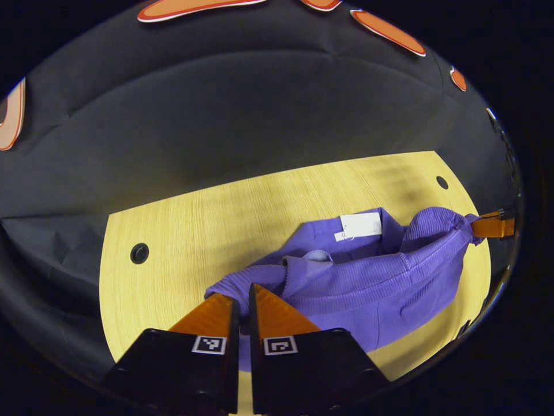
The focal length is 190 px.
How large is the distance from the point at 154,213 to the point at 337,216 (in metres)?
0.404

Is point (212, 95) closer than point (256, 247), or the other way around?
point (212, 95)

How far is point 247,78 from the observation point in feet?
0.587

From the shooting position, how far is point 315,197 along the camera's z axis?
380 mm

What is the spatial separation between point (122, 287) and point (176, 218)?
0.236m

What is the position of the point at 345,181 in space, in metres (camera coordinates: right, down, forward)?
(0.159, -0.069, 0.402)

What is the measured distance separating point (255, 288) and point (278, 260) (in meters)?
0.179

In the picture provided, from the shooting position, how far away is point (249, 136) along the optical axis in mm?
282

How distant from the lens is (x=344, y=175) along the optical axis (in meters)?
0.410

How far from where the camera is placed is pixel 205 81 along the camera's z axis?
16.5cm

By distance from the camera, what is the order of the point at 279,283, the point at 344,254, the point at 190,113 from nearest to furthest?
1. the point at 279,283
2. the point at 190,113
3. the point at 344,254

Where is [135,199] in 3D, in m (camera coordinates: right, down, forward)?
(-0.322, -0.027, 0.334)

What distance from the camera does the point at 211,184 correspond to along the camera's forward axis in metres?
0.381

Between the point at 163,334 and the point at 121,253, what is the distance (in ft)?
1.352

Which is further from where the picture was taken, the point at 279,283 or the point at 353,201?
the point at 353,201

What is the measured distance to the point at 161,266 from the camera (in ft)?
0.988

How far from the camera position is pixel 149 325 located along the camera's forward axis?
0.230 metres

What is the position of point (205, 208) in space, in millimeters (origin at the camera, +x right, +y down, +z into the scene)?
(-151, 2, 368)

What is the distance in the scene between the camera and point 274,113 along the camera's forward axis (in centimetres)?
25.0

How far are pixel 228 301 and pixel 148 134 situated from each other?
0.270 m

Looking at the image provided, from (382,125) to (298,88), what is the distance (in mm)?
216

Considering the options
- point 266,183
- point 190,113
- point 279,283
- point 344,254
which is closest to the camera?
point 279,283

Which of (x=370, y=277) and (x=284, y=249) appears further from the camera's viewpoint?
(x=284, y=249)
